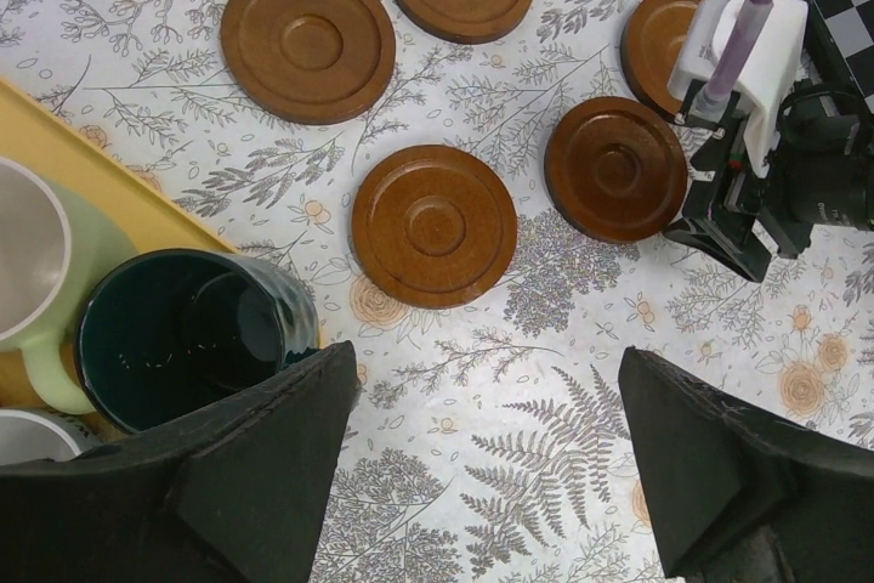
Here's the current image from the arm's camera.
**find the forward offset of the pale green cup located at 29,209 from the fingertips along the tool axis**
about 10.2 cm

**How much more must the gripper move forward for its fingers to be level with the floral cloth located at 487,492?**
about 4.0 cm

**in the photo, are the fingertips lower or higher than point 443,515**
higher

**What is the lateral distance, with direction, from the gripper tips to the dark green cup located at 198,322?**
left by 16.8 cm

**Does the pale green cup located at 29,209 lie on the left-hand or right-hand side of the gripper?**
left

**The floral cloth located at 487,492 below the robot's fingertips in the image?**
yes

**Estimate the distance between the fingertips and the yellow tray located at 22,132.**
about 33.6 cm

